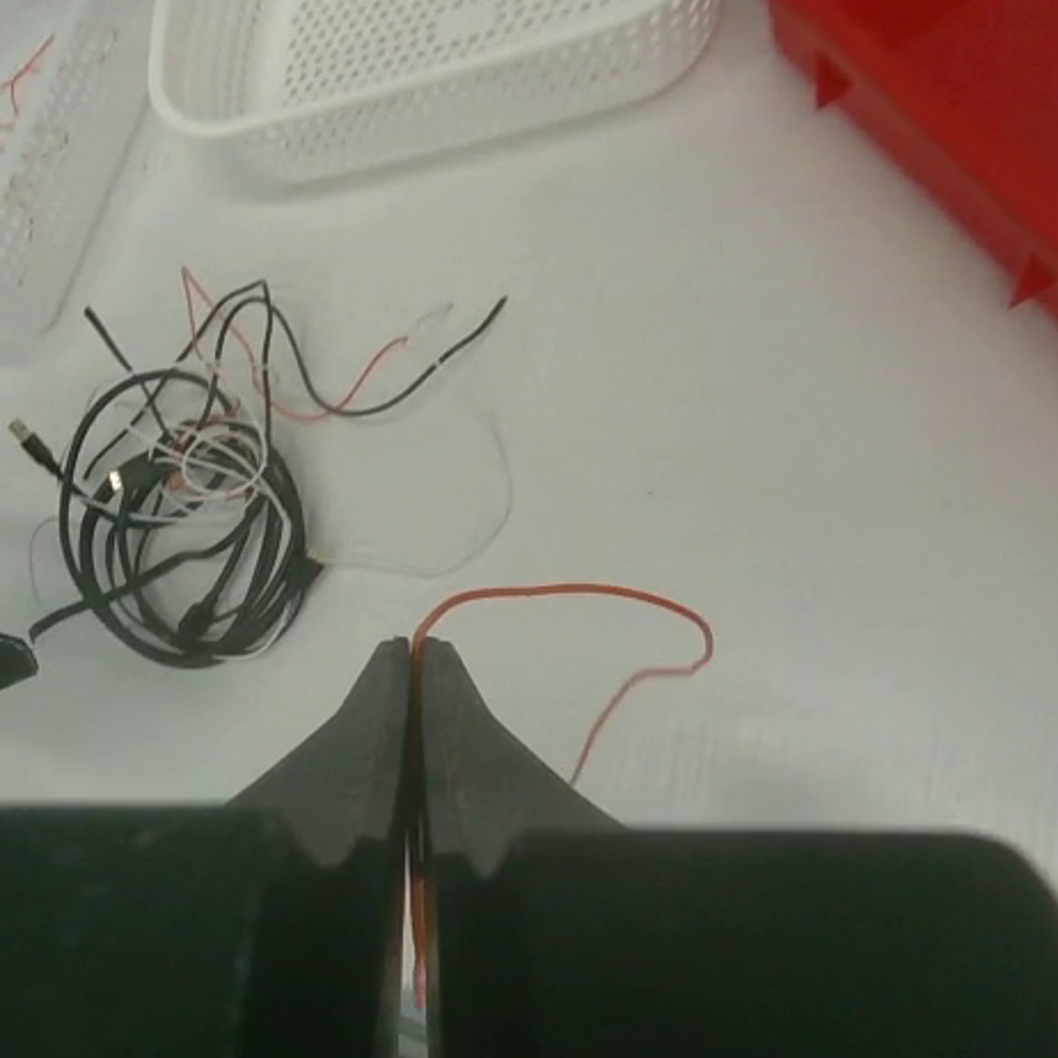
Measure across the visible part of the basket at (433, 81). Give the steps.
Real size ≈ 30.3 cm
Edges: (152, 90), (660, 90)
Size in pixels = 660 − 152 = 508 px
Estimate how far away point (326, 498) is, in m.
0.519
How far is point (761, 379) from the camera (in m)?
0.434
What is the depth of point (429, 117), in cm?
50.3
